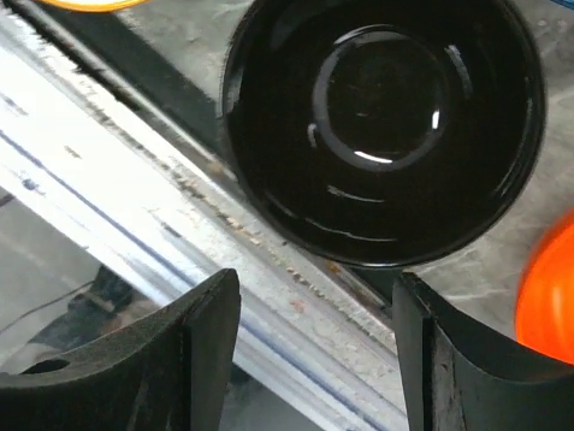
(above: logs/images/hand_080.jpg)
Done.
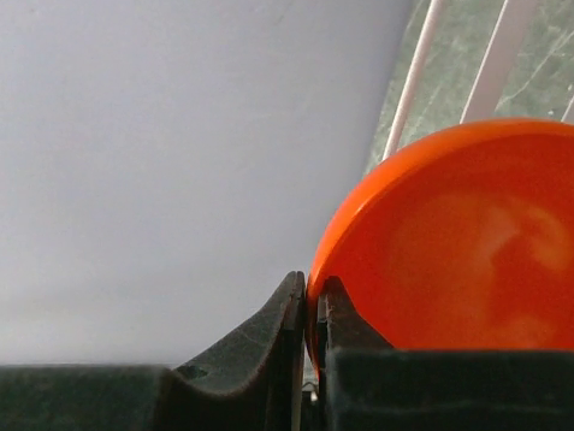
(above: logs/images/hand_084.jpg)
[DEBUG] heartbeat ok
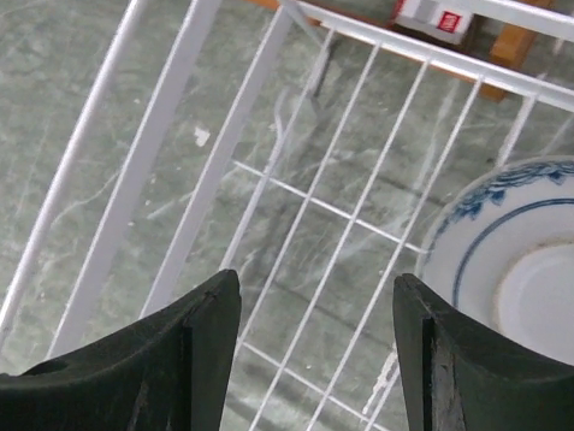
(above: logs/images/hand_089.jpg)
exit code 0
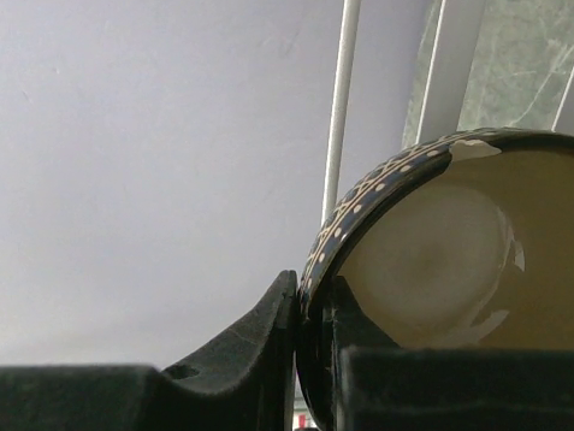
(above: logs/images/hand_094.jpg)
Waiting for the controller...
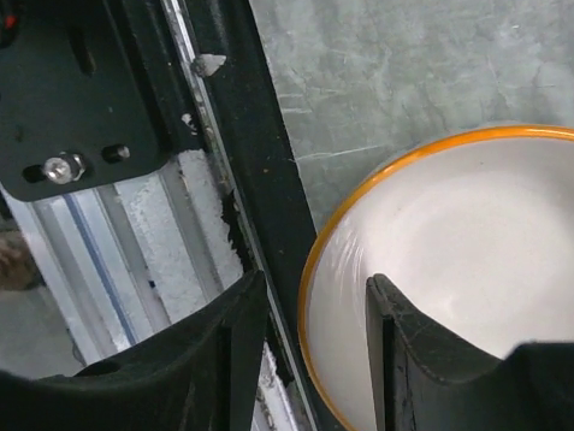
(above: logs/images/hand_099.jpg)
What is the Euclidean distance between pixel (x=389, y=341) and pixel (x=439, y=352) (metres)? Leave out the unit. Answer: 0.016
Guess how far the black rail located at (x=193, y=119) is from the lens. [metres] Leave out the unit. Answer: 0.174
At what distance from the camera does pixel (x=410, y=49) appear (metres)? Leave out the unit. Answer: 0.149
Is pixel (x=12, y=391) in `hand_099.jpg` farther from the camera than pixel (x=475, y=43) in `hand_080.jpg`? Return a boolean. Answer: false
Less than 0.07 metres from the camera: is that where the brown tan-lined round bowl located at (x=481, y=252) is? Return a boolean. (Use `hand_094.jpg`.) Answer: false
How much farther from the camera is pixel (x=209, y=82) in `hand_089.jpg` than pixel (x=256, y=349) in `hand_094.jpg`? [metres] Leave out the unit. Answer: 0.243
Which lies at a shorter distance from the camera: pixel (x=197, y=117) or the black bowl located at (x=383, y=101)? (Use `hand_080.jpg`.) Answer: black bowl located at (x=383, y=101)
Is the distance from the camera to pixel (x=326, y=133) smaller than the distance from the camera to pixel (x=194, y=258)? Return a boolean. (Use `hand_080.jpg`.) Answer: true
